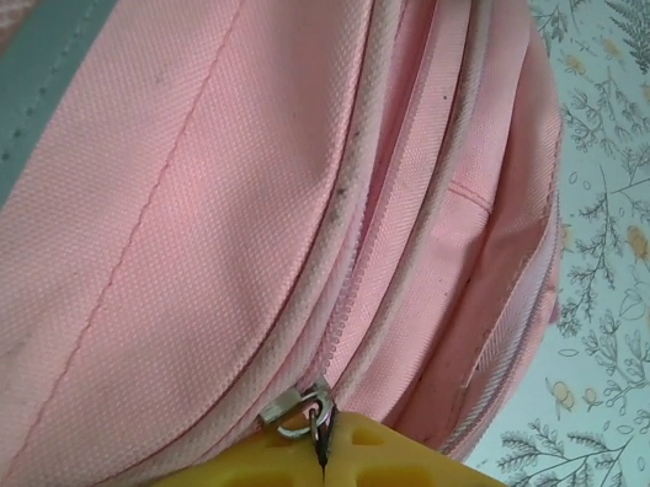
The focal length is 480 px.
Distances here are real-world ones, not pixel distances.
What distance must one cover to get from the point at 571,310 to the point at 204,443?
229mm

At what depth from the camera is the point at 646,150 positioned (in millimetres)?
342

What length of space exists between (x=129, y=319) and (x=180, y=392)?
14 mm

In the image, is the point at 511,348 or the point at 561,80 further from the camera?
the point at 561,80

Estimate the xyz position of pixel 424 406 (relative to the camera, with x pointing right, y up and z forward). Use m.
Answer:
(0.026, -0.043, 0.126)

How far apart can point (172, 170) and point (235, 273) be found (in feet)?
0.07

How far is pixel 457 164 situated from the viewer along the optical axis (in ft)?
0.37

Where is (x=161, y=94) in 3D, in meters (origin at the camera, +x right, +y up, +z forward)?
(-0.027, 0.024, 0.078)

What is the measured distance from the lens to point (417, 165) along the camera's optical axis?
4.32 inches

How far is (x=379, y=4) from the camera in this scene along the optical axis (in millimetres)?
89

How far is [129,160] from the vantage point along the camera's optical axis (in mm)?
75

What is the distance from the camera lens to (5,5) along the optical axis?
0.217ft

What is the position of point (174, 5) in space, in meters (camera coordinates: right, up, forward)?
(-0.024, 0.039, 0.078)

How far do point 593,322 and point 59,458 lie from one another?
0.26 meters

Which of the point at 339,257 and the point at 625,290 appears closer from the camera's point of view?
the point at 339,257

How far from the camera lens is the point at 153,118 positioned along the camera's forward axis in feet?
0.25

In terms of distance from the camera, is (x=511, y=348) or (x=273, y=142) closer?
(x=273, y=142)

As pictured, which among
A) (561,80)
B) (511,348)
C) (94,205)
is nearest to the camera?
(94,205)

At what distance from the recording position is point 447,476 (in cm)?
6.6

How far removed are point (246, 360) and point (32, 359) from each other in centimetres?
3.2

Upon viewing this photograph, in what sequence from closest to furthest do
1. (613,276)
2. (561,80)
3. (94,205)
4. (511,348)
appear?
1. (94,205)
2. (511,348)
3. (613,276)
4. (561,80)

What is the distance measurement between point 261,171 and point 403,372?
0.224 ft

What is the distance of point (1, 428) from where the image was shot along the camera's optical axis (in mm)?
66
